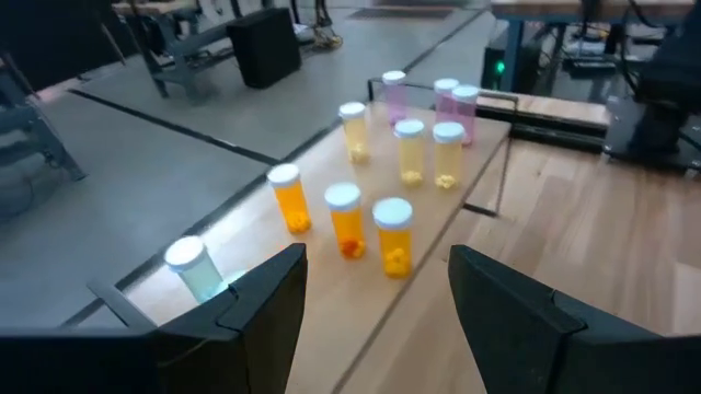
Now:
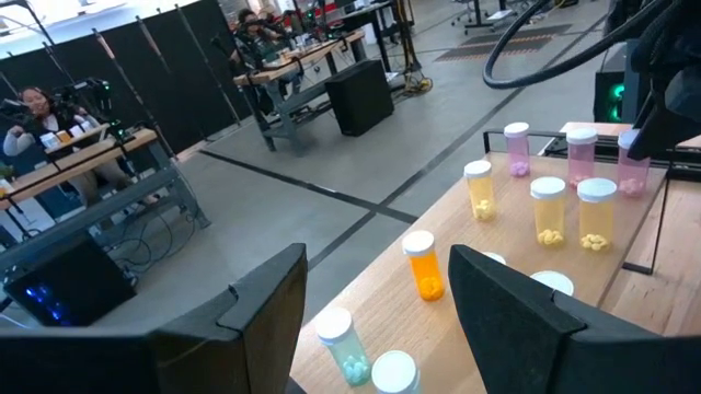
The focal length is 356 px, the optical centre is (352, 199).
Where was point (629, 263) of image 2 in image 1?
[480, 207]
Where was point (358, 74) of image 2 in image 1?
[264, 21]
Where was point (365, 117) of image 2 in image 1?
[270, 69]
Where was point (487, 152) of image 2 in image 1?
[371, 101]
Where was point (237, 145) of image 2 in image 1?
[120, 87]
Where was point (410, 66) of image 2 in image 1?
[320, 20]
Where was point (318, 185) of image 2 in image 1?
[216, 138]
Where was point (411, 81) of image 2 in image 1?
[321, 36]
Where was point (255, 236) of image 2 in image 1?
[142, 191]
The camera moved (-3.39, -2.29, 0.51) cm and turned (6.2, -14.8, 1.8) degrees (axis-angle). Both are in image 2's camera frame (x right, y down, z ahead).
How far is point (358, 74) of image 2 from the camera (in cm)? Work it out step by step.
Match in image 1: (264, 21)
Lens distortion: small
Corrected for the turn = (264, 21) rotated by (-6.2, 14.8, -1.8) degrees = (355, 73)
Parallax in x = 355 - 358 = -3 px, too small to triangulate
Depth by eye ~ 317.5 cm
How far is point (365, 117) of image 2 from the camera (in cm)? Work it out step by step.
Match in image 1: (270, 69)
Lens distortion: small
Corrected for the turn = (270, 69) rotated by (-6.2, 14.8, -1.8) degrees = (361, 115)
Parallax in x = 361 - 365 = -4 px, too small to triangulate
Depth by eye ~ 331.0 cm
